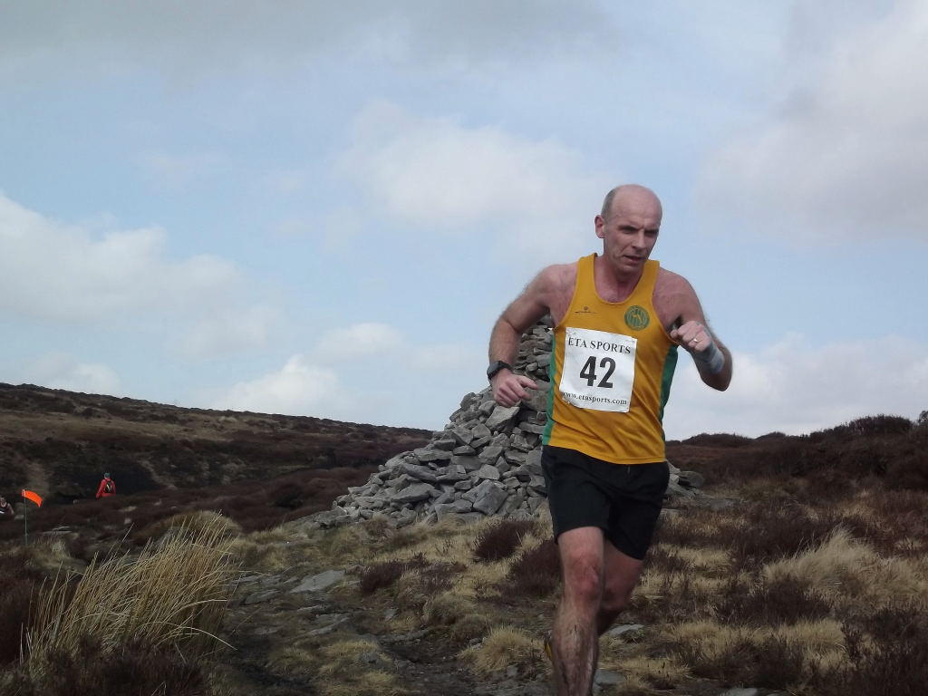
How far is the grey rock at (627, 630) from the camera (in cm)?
655.5
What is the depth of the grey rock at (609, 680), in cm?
544.9
